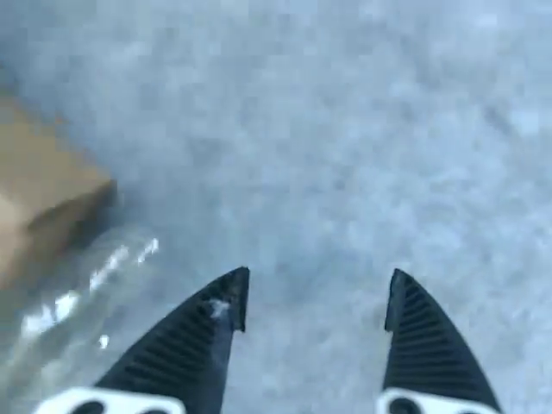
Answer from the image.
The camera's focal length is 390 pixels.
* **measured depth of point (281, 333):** 0.138 m.
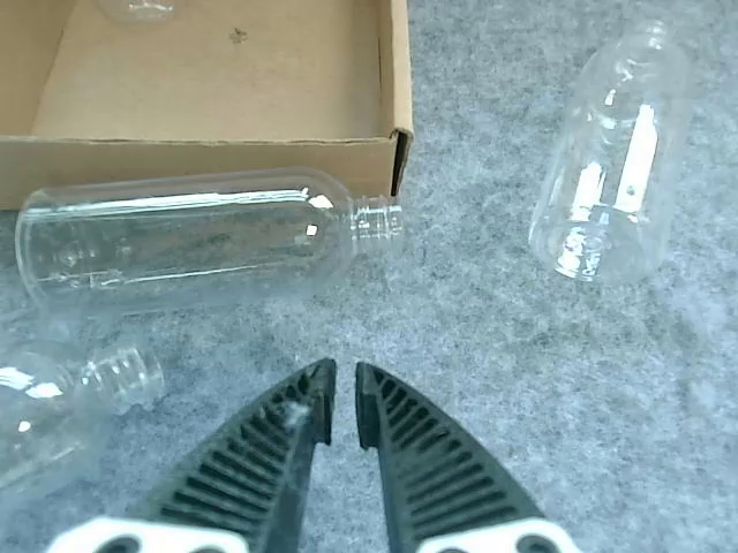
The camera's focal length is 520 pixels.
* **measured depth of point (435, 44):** 0.235 m.
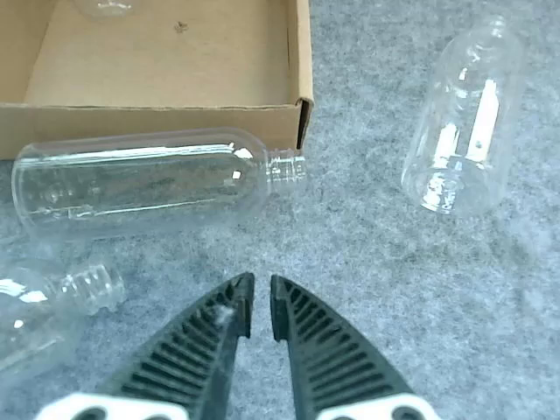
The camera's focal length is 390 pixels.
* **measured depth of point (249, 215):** 0.178 m.
